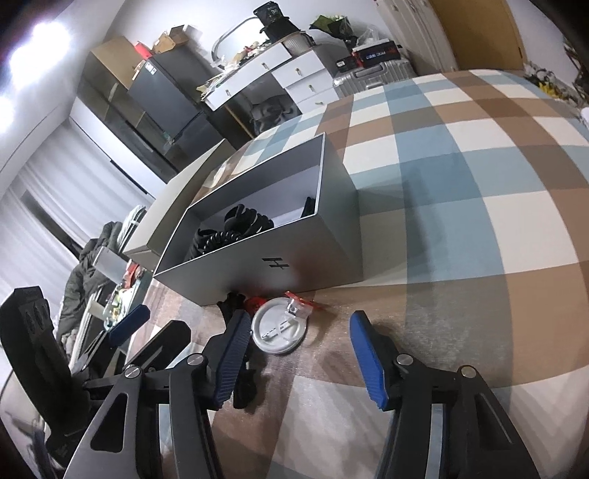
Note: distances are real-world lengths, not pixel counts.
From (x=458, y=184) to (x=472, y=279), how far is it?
0.083m

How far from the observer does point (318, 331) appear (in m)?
0.143

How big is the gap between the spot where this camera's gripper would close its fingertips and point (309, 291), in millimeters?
39

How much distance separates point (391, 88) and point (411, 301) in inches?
15.69

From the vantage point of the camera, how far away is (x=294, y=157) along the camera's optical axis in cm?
18.2

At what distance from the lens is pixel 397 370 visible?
2.78 inches

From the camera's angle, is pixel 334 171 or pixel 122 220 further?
pixel 122 220

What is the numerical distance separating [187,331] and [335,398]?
10.0 centimetres

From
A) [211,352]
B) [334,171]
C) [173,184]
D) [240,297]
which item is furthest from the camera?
[173,184]

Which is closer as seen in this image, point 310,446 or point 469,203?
point 310,446

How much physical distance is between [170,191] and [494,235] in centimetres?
71.5

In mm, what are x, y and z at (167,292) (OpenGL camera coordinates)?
(-206, -56, -302)

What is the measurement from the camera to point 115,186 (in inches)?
89.68

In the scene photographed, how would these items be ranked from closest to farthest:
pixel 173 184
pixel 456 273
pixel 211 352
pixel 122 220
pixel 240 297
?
pixel 211 352 < pixel 456 273 < pixel 240 297 < pixel 173 184 < pixel 122 220

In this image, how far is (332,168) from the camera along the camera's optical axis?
0.144 metres

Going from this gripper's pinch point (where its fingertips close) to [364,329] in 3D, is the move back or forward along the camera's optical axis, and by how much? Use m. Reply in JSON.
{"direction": "back", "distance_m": 0.034}

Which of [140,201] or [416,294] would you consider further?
[140,201]

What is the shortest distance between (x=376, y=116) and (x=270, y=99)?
1.830 m

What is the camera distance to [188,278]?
17.8 cm

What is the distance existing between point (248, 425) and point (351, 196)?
0.620 ft

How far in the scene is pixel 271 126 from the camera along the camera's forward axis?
5.621 ft

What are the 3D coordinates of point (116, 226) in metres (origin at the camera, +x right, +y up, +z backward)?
(-1.618, 0.262, -1.489)

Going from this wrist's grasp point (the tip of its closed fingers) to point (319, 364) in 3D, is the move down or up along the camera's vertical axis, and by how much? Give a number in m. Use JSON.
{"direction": "down", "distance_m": 0.031}

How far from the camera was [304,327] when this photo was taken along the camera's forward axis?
0.146 m

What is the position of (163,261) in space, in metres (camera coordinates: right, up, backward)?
(-0.143, -0.005, -0.204)

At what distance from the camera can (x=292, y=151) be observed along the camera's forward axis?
0.178 m

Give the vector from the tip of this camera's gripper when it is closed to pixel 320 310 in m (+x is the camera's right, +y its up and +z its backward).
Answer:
(0.012, 0.000, -0.023)
